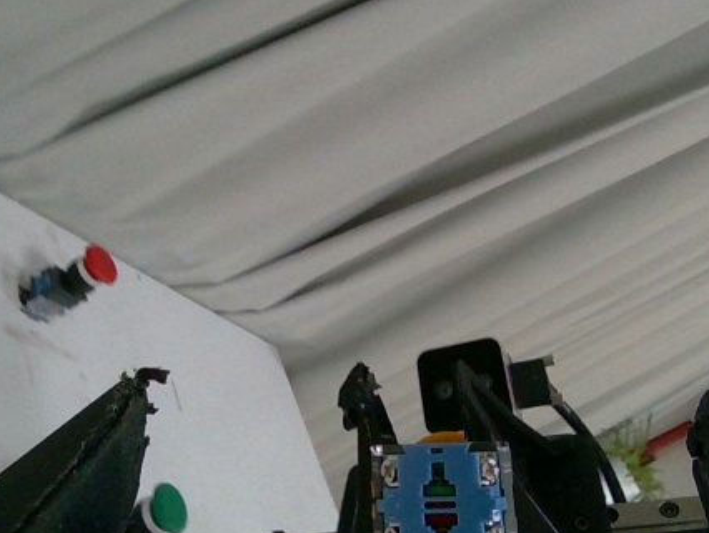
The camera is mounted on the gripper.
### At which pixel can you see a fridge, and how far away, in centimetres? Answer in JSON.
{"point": null, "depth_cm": null}

